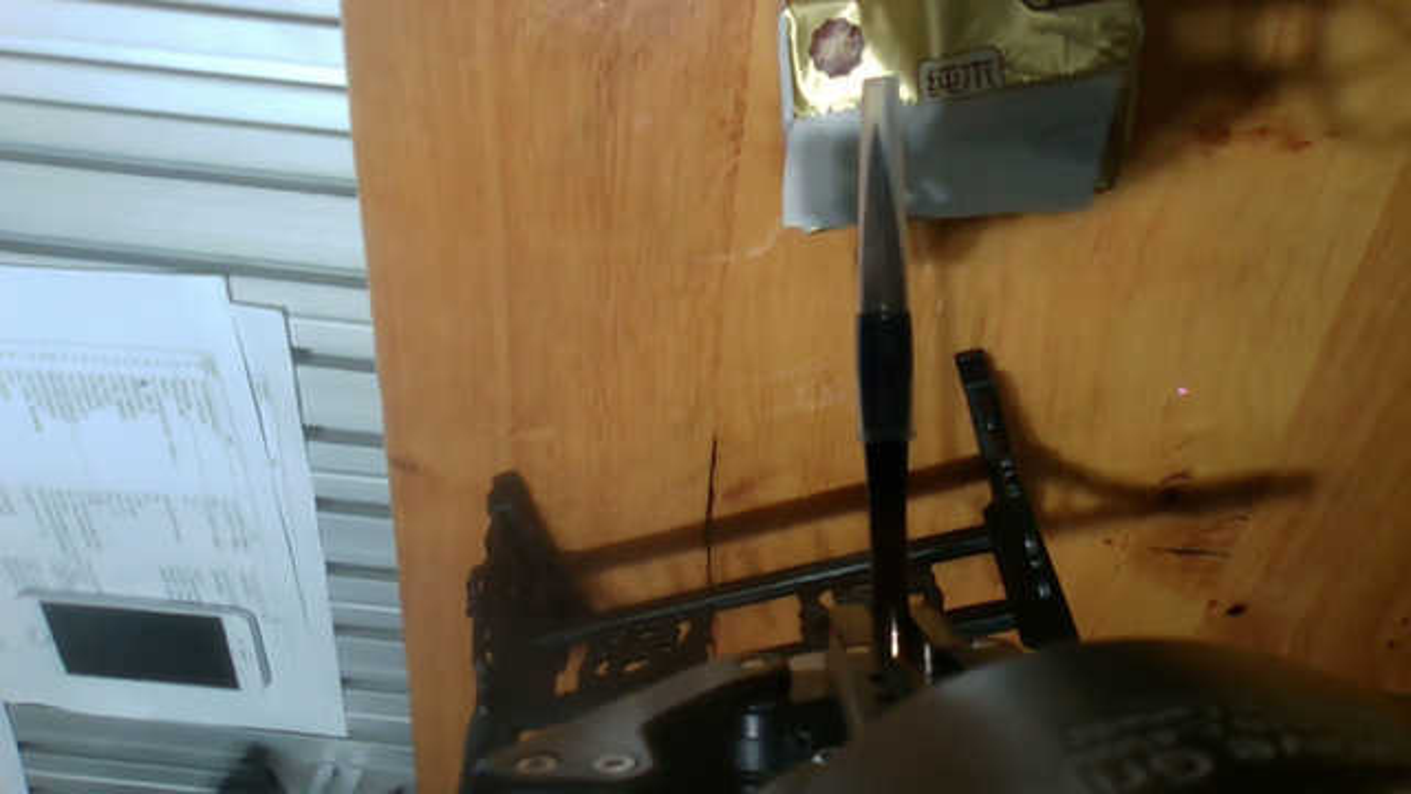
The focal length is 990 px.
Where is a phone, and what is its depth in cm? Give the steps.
Pixel: (148, 640)
Edge pixels: (33, 630), (263, 651)
Span in pixels = sqrt((263 - 33)^2 + (651 - 630)^2) = 231 px
Real span: about 13.8 cm
Distance = focal length * real span / span in pixels = 990 * 13.8 / 231 = 59.1 cm
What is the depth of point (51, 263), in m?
0.471
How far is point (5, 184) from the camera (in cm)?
45.3
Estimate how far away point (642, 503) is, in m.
0.525
